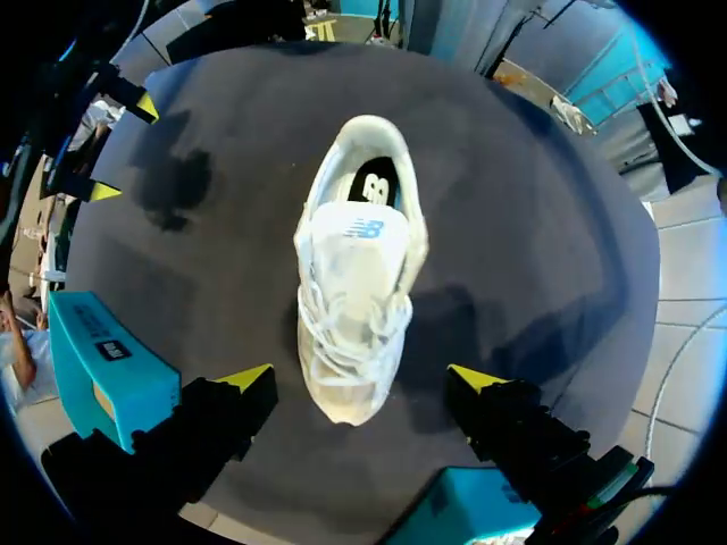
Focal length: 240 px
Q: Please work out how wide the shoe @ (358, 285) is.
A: 0.088 m wide.
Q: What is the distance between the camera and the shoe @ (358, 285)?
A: Close to 0.173 m.
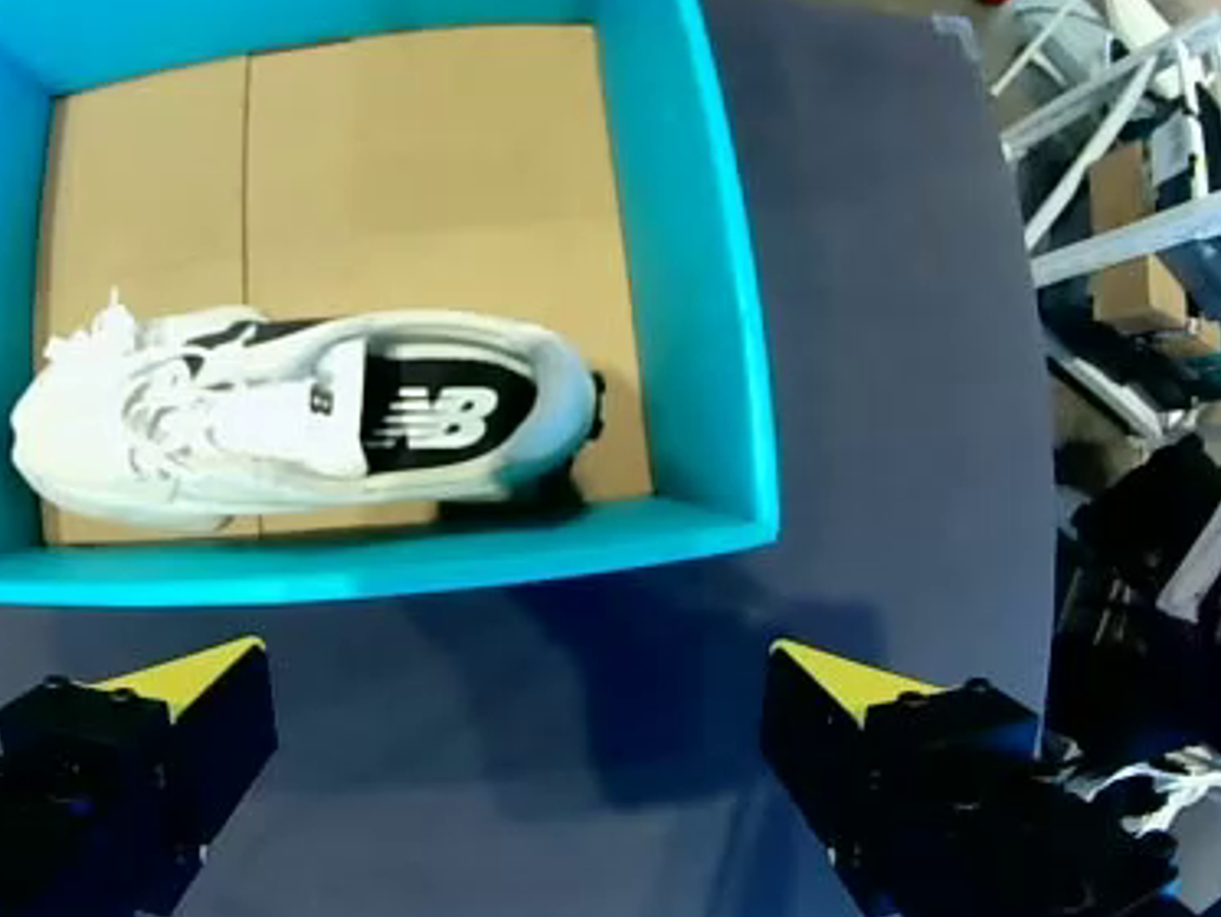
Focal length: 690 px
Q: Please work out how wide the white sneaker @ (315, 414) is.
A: 0.075 m wide.
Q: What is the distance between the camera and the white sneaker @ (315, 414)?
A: Close to 0.252 m.
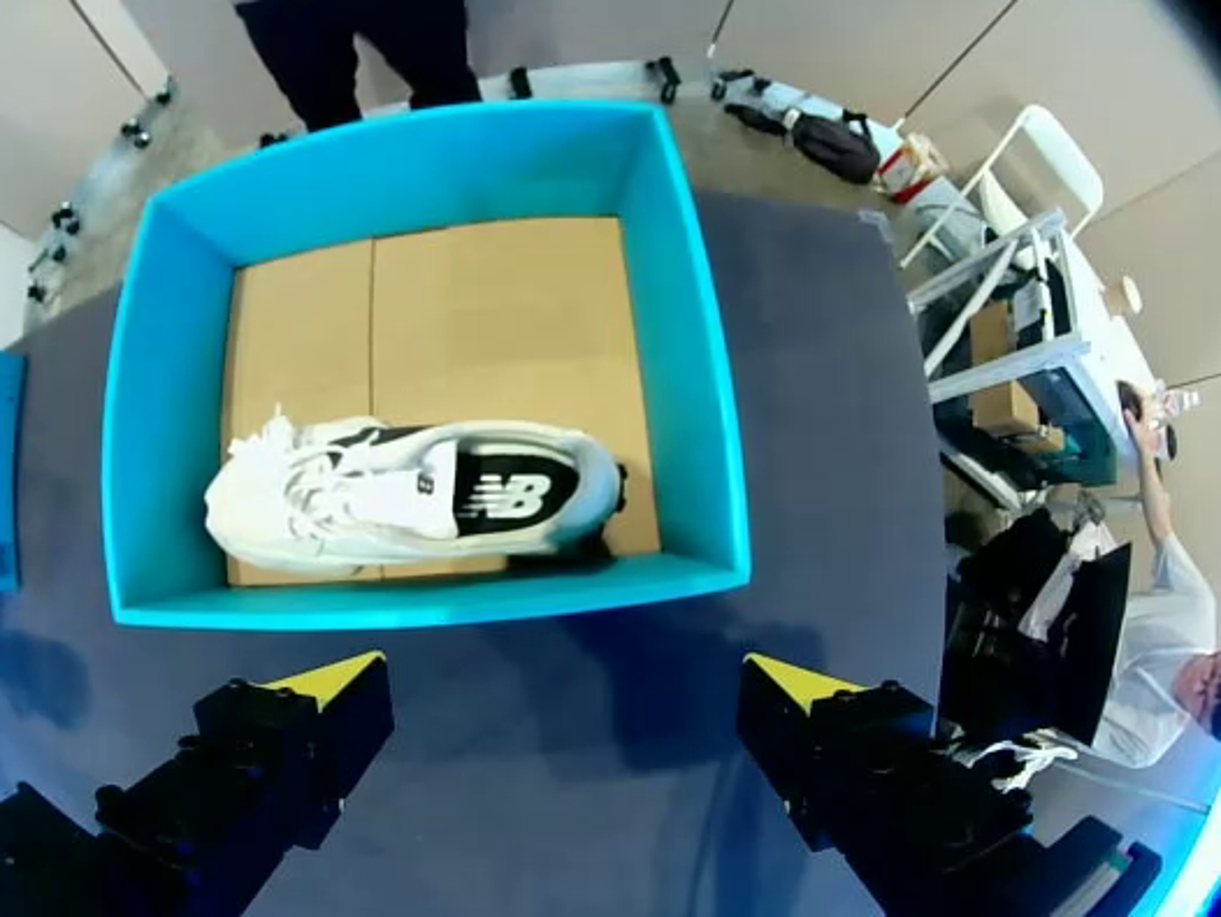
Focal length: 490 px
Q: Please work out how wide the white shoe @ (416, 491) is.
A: 0.076 m wide.
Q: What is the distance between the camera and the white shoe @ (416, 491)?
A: Close to 0.252 m.
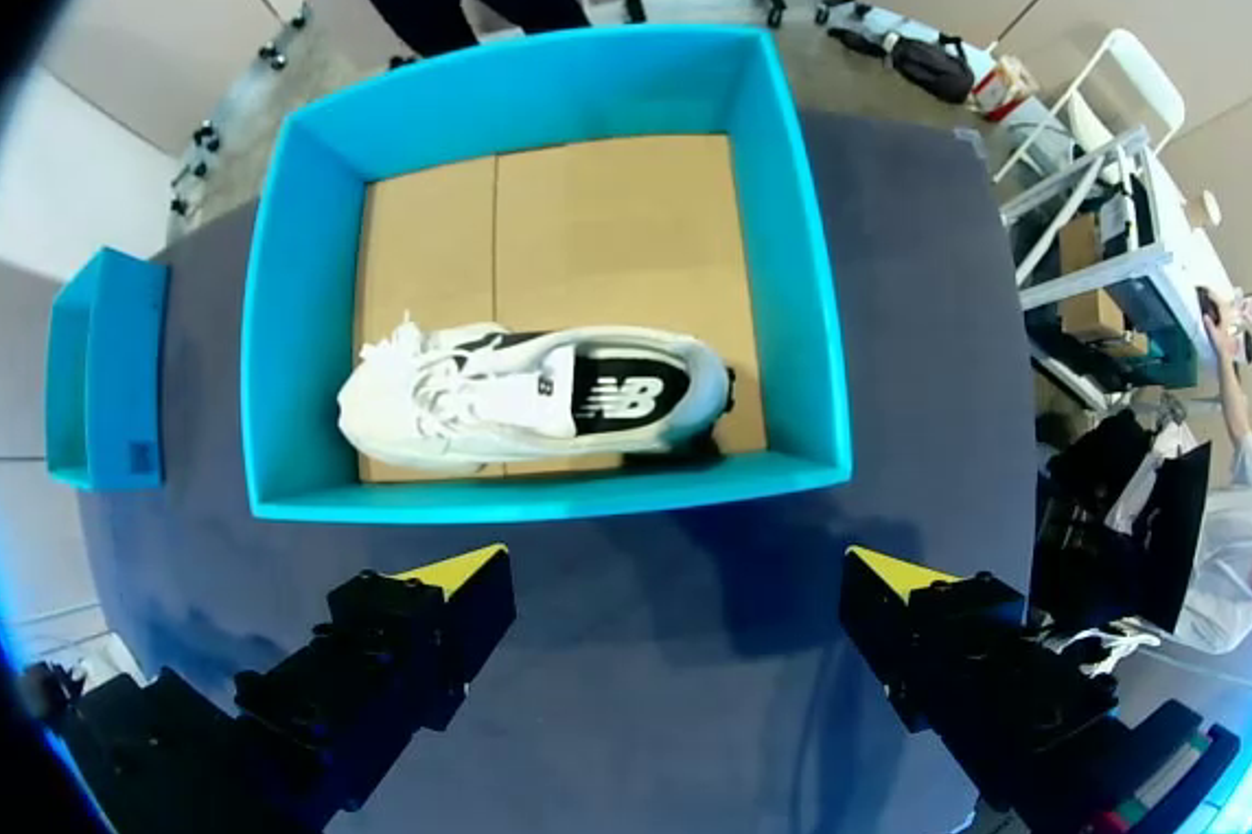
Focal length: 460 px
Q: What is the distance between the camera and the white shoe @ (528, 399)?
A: Close to 0.251 m.
